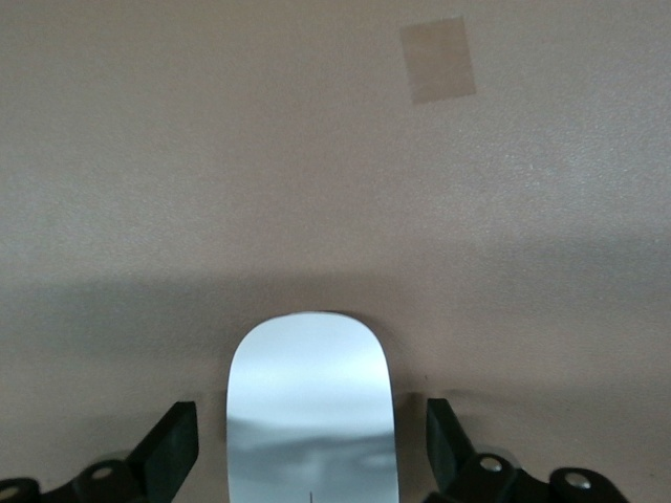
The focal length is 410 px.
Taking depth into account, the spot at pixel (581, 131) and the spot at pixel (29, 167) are 8.0 inches apart.
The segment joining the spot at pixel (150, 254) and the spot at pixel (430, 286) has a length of 4.1 inches.
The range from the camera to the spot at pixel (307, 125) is 5.8 inches.
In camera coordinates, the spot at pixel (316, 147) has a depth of 5.8 inches.
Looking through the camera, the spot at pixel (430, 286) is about 5.7 inches away.
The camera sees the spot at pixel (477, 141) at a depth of 5.7 inches.
